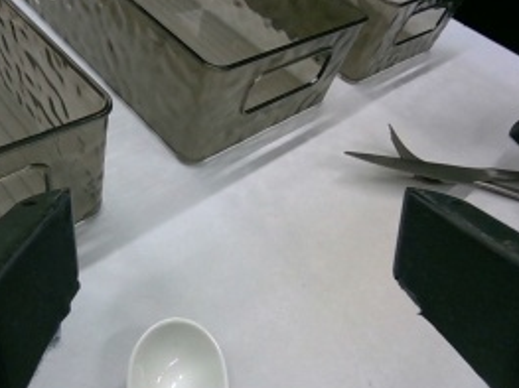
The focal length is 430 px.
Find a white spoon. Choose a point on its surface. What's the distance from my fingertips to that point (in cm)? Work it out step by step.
Where the fingertips would meet: at (239, 209), depth ≈ 11.4 cm
White spoon: at (178, 375), depth ≈ 18.7 cm
Forward = object depth - fingertip depth = 18.7 - 11.4 = 7.3 cm
Right of the fingertips ≈ -2.0 cm
Down from the fingertips ≈ 7.8 cm
Distance = sqrt(forward^2 + right^2 + down^2) = sqrt(7.3^2 + (-2.0)^2 + 7.8^2) = 10.9 cm
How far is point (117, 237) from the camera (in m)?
0.233
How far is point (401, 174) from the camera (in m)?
0.314
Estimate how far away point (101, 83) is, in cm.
31.3
